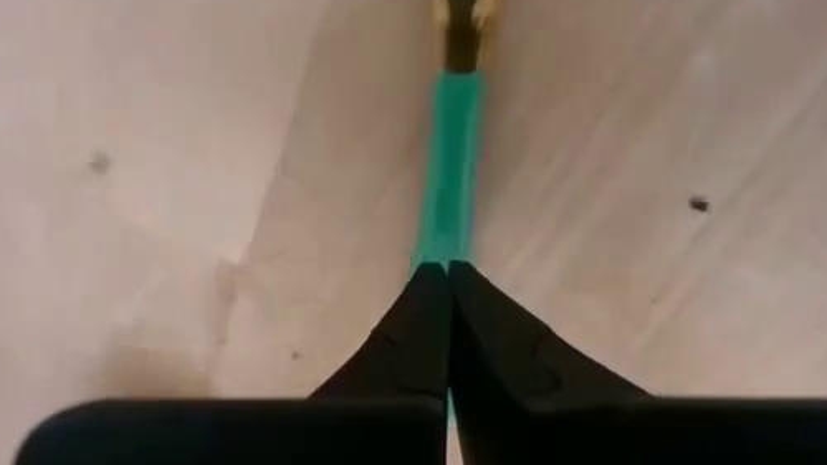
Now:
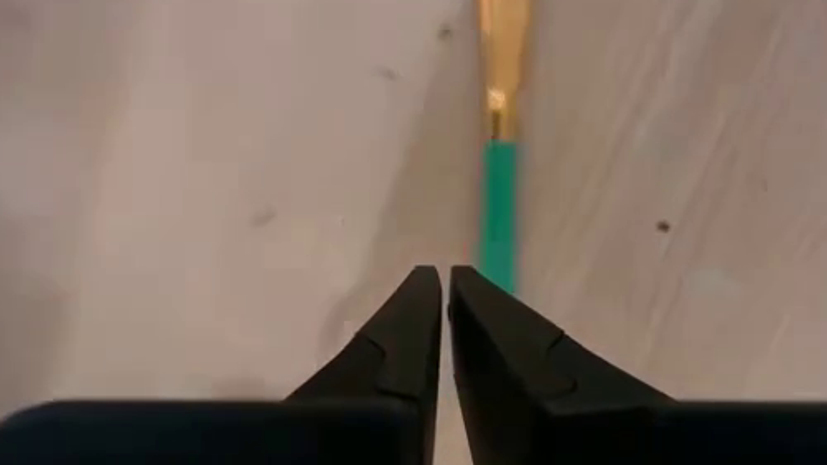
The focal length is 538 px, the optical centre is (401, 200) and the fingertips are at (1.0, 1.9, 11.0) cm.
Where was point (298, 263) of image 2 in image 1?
[163, 225]
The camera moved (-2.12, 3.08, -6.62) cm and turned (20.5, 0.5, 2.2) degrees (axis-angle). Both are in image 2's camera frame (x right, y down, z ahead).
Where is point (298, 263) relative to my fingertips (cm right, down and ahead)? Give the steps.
Match in image 1: (163, 225)
Lens distortion: small
With the camera's turn undone = (163, 225) rotated by (-20.5, -0.5, -2.2) degrees = (141, 441)
Disparity in y = 441 - 263 = 178 px
Pixels from centre = 441 - 200 = 241 px
Depth = (focal length × move down - pixels from centre × move ahead) / disparity = (538 × 3.08 - 241 × (-6.62)) / 178 = (1657.04 - (-1595.42)) / 178 = 3252.46 / 178 = 18.3 cm
Right of the camera = (x - centre x) × depth / focal length = (298 - 401) × 18.3 / 538 = -3.5 cm
Down from the camera = (y - centre y) × depth / focal length = (263 - 200) × 18.3 / 538 = 2.1 cm
From the fingertips = (right, down, depth) - fingertips = (-3.5, 2.1, 18.3) - (1.0, 1.9, 11.0) = (-4.5, 0.2, 7.3) cm
Between the fingers? no
